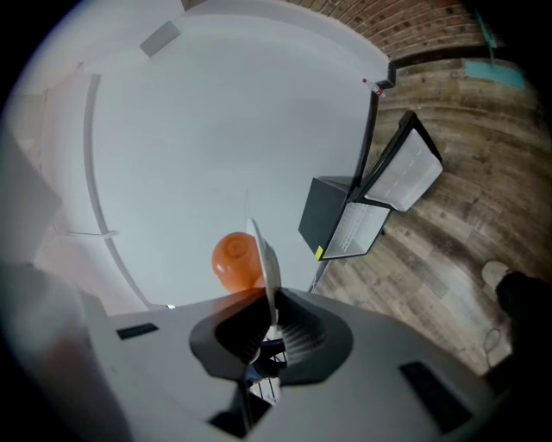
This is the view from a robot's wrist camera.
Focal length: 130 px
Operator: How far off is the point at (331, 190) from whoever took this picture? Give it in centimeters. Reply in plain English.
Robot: From the viewpoint of this photo, the point at (331, 190) is 64.4 centimeters away.
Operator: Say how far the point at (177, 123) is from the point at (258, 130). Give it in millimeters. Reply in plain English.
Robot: The point at (177, 123) and the point at (258, 130) sit about 461 millimeters from each other.
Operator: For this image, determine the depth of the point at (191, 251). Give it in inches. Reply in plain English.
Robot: The z-distance from the camera to the point at (191, 251) is 34.9 inches.
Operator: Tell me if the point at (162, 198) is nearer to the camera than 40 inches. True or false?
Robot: true
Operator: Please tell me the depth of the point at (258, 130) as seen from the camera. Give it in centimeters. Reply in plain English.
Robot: Seen from the camera, the point at (258, 130) lies at a depth of 63.8 centimeters.
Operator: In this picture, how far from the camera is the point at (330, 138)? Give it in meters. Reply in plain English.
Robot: The camera sees the point at (330, 138) at a depth of 0.737 meters.
